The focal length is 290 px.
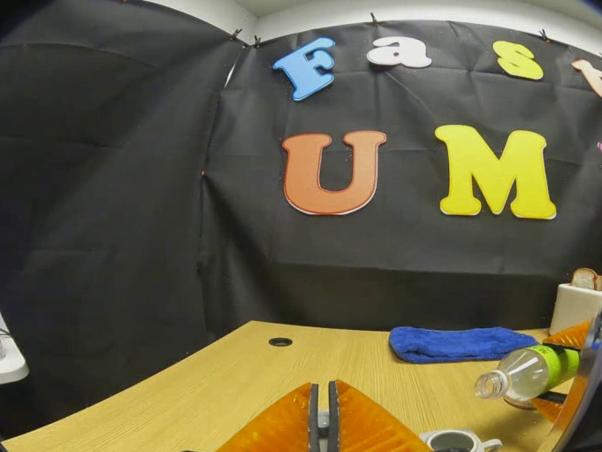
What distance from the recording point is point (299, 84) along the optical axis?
912 mm

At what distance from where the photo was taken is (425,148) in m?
0.692

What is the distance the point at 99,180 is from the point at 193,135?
0.358 metres

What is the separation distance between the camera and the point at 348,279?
0.685 m

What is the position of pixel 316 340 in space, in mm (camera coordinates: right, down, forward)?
(31, 287, 579)

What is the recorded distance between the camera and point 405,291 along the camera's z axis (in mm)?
629

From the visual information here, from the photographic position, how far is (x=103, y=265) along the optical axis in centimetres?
59.5

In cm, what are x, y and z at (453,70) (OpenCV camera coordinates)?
(47.6, -61.5, 70.1)

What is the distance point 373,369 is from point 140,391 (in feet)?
1.243

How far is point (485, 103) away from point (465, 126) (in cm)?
13.8

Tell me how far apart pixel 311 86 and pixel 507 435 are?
3.665 feet

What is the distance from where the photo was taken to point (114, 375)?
53.7 centimetres

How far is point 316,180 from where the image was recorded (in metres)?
0.792

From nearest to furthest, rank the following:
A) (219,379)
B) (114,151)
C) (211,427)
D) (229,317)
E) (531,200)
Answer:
(211,427)
(219,379)
(531,200)
(114,151)
(229,317)

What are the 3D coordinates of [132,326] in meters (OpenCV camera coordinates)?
(-0.465, 0.284, 0.619)

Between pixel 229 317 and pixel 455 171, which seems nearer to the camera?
pixel 455 171

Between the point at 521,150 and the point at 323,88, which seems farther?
the point at 323,88

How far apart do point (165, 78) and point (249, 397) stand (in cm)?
105.0

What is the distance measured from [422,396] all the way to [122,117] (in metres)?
1.025

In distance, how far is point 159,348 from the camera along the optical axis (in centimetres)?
66.2

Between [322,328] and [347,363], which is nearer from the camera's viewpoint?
[347,363]

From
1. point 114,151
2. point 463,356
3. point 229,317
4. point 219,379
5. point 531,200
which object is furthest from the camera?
point 229,317

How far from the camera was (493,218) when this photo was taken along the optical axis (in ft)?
1.897
